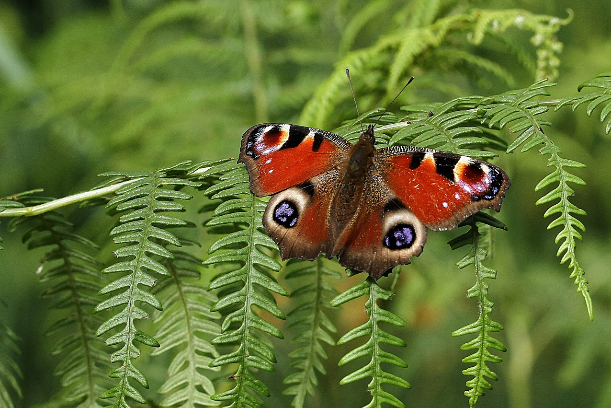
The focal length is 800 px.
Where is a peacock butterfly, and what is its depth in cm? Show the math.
Location: (362, 193)
Endpoints: (251, 184), (500, 207)
Apparent size = sqrt((500 - 251)^2 + (207 - 184)^2) = 250 px
Actual size ≈ 5.5 cm
Distance = focal length * actual size / apparent size = 800 * 5.5 / 250 = 17.6 cm
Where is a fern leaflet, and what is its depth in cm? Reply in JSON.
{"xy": [240, 309], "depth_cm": 16.1}
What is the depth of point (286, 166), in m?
0.185
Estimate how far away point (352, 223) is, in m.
0.174
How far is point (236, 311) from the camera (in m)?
0.162
